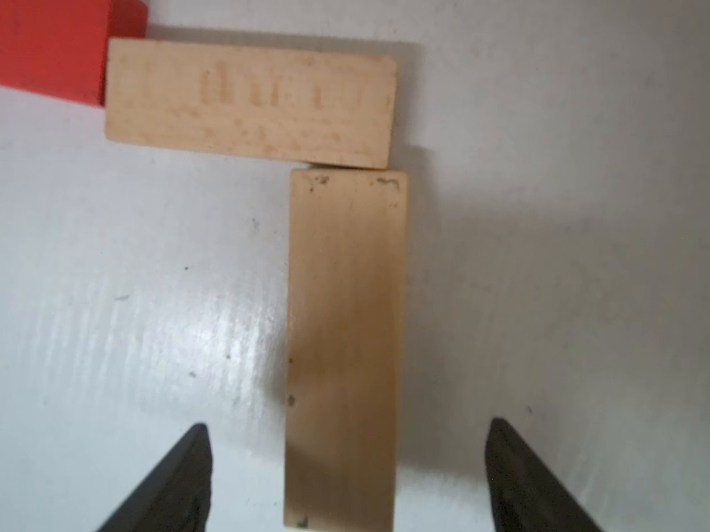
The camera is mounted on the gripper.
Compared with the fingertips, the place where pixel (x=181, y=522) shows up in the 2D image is lower.
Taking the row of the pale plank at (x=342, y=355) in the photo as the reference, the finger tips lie below it.
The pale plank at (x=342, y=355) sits 0.022 meters from the gripper's fingertips.
